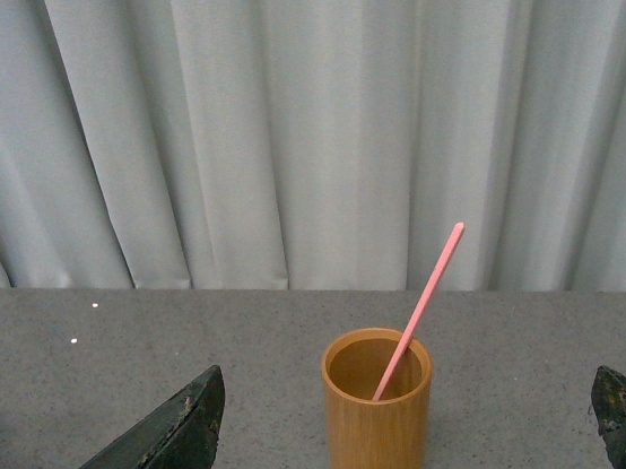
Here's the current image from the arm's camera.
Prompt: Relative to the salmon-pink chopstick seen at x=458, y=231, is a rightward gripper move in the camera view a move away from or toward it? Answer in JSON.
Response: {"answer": "toward"}

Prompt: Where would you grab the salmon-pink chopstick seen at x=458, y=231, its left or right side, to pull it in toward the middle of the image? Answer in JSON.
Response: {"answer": "left"}

